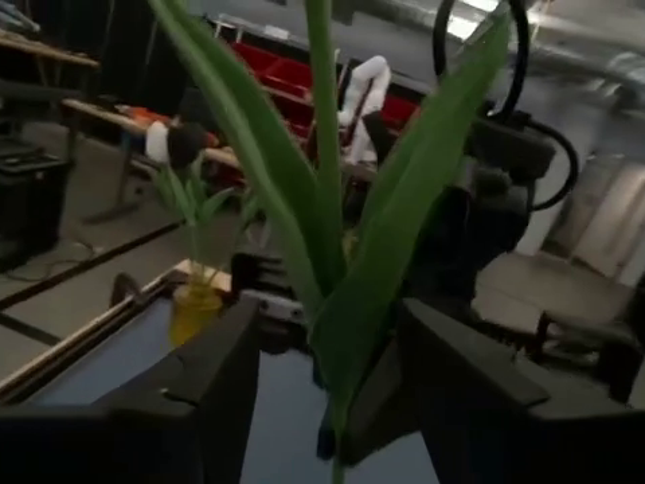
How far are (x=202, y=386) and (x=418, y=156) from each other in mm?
71

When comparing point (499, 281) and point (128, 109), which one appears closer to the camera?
point (128, 109)

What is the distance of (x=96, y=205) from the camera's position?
10.928 feet

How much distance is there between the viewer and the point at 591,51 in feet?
14.742

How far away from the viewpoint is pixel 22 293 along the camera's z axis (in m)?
1.993

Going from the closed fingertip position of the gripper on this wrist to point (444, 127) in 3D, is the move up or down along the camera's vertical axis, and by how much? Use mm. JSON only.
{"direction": "up", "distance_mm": 47}

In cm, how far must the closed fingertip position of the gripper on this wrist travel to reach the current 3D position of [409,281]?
10.7

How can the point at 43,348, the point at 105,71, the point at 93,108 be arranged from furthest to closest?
the point at 105,71 → the point at 93,108 → the point at 43,348

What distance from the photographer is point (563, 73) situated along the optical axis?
16.755ft

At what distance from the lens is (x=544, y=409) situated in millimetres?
59

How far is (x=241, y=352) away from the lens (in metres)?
0.079

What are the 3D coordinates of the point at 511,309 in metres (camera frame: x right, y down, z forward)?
(1.641, 0.594, 3.892)

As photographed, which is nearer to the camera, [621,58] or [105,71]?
[105,71]

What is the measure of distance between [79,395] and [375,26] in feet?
16.604

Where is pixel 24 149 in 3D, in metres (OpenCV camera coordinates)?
(-1.654, -0.512, 2.300)

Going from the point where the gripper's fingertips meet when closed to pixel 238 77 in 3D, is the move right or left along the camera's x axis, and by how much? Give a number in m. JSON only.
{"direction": "left", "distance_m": 0.022}

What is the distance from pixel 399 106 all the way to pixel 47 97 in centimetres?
309.1

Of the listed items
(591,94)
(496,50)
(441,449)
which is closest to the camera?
(441,449)

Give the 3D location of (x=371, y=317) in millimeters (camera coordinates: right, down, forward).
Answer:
(13, 21, 119)

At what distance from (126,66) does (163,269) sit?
2.324 m

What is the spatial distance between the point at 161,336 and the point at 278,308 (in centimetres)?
47.8

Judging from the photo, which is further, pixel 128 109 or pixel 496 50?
pixel 128 109

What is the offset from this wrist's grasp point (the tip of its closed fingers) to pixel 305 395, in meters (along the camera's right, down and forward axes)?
(-0.028, 0.205, 0.522)

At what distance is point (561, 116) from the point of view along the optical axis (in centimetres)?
520.8

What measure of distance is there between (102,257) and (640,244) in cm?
584.4

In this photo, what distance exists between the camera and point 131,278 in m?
0.691

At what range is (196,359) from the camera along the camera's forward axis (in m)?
0.070
